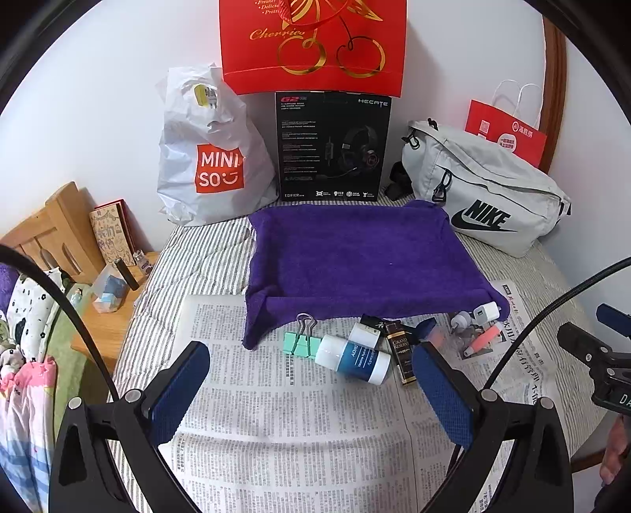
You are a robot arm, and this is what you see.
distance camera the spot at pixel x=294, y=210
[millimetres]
I'd estimate 414 mm.

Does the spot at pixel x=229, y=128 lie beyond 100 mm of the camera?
yes

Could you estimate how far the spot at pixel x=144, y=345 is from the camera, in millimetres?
About 264 mm.

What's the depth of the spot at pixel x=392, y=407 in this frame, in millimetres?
Maybe 220 mm.

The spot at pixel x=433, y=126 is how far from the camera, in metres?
Roughly 0.361 m from the viewpoint.

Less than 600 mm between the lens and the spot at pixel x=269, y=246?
yes

